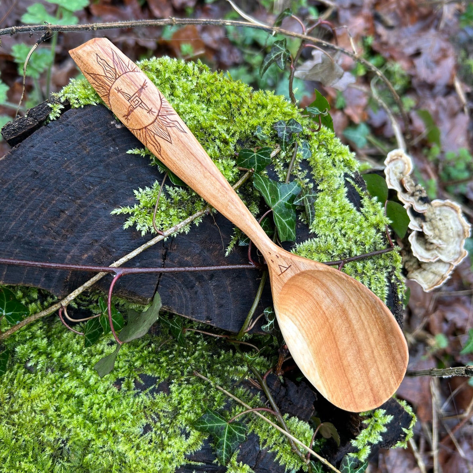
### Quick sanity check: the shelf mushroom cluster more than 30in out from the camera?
no

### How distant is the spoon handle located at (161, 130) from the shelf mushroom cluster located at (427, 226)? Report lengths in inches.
7.0in

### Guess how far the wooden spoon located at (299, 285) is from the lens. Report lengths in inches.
9.5in

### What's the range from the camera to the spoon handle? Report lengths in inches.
8.8in

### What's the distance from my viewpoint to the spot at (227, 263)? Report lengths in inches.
9.3in

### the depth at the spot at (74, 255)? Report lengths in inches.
8.6in

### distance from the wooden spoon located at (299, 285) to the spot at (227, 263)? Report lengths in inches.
1.6in

